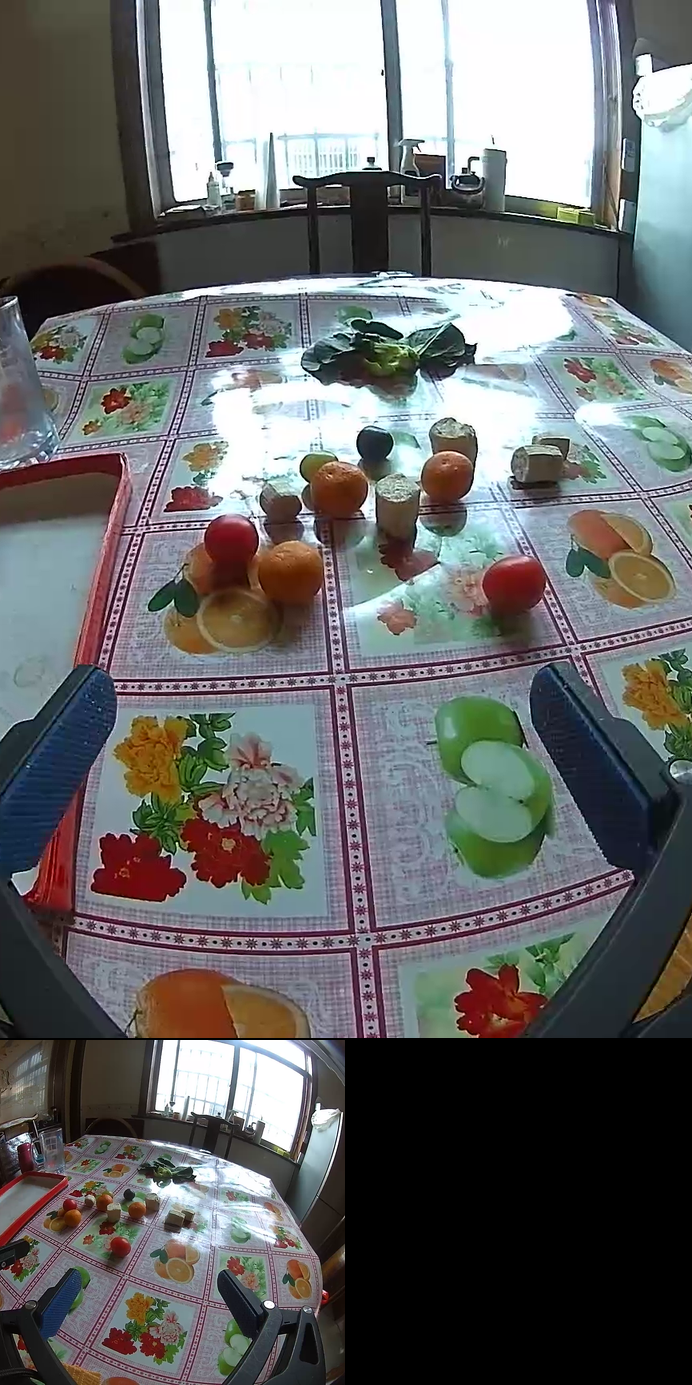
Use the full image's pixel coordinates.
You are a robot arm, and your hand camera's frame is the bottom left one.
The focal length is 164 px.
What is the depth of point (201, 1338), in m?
0.167
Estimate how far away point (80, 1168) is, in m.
0.502
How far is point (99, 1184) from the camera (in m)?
0.426
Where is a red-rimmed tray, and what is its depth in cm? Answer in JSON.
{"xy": [11, 1199], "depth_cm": 34.4}
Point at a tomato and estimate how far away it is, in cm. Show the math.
Pixel: (121, 1247)
Endpoints: (114, 1237), (126, 1256)
Size in pixels = √((126 - 114)² + (1256 - 1237)²) = 22 px
Physical size ≈ 3.4 cm
Distance = focal length × physical size / size in pixels = 164 × 3.4 / 22 = 25.3 cm
